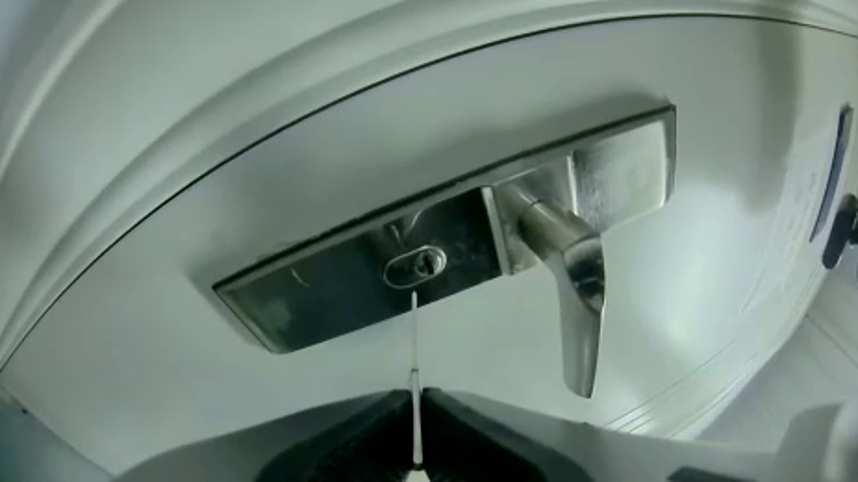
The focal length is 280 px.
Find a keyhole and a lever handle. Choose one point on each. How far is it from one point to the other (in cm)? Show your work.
Keyhole: at (412, 266), depth ≈ 16.5 cm
Lever handle: at (575, 291), depth ≈ 12.2 cm
Offset in the image plane ≈ 7.8 cm
Depth offset = 16.5 − 12.2 = 4.3 cm
Total distance = √(offset in the image plane² + depth offset²) = √(7.8² + 4.3²) = 8.9 cm
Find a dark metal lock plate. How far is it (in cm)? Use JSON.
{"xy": [312, 293], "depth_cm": 16.9}
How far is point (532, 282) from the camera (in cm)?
19.8
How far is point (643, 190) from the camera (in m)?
0.153
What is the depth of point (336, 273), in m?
0.163
